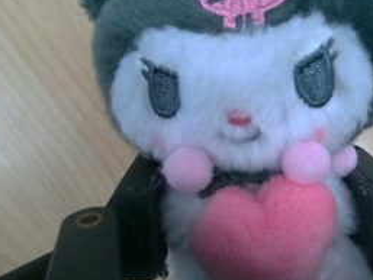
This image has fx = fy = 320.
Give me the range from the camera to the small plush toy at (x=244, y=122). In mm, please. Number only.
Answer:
66
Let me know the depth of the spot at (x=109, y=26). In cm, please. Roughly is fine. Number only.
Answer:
7
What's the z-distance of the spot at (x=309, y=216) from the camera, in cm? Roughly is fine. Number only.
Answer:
6
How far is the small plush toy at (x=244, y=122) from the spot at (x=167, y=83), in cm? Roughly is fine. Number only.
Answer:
2
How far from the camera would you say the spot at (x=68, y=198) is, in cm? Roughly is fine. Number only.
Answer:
26
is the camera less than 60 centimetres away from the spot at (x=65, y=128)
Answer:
yes
